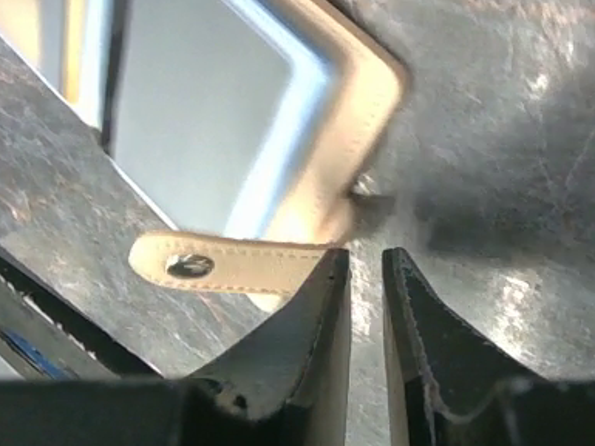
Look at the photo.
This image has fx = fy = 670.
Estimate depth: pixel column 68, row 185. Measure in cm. approximately 28.3 centimetres
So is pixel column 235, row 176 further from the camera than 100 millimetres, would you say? yes
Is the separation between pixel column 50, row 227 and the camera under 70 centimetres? yes
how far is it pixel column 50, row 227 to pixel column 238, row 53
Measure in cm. approximately 20.7 centimetres
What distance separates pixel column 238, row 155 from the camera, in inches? approximately 6.6 inches
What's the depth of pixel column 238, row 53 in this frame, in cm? approximately 14.9 centimetres
